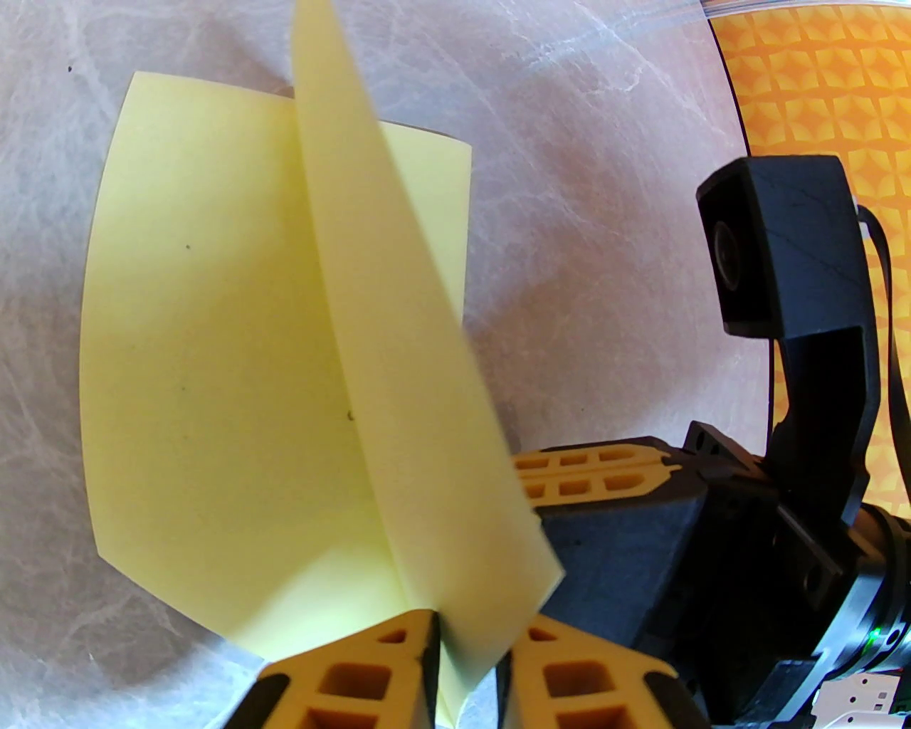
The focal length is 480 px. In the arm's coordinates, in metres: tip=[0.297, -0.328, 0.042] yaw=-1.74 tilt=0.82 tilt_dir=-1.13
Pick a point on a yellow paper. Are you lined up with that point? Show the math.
Yellow paper: at (472, 555)
Going straight down, the gripper lands at: (349, 559)
Offset right in the picture ≈ 0.002 m
Offset up in the picture ≈ 0.014 m
Picture right, in the arm's axes = (cos(yaw), sin(yaw)) = (cos(-1.74), sin(-1.74)) = (-0.168, -0.986)
Picture up, in the arm's axes = (-sin(yaw), cos(yaw)) = (0.986, -0.168)
Move = offset right * picture right + offset up * picture up = 0.002 * (-0.168, -0.986) + 0.014 * (0.986, -0.168) = (0.013, -0.004) m
Target = tip + move = (0.297, -0.328) + (0.013, -0.004) = (0.310, -0.332) m
Length of the move = sqrt(0.013^2 + (-0.004)^2) = 0.014 m
Lined up (within 0.02 m)? 0.014 < 0.02, so yes
